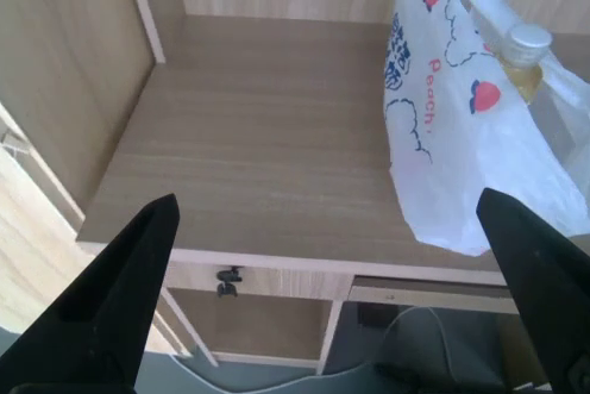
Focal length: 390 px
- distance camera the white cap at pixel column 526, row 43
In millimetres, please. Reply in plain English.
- The z-distance from the camera to the white cap at pixel column 526, row 43 is 352 millimetres.
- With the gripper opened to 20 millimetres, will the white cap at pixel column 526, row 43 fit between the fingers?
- No.
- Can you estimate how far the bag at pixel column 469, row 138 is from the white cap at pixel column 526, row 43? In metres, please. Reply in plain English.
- A straight line from the white cap at pixel column 526, row 43 to the bag at pixel column 469, row 138 would be 0.104 metres long.
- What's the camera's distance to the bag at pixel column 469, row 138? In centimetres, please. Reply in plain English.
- From where the picture was taken, the bag at pixel column 469, row 138 is about 34.7 centimetres away.
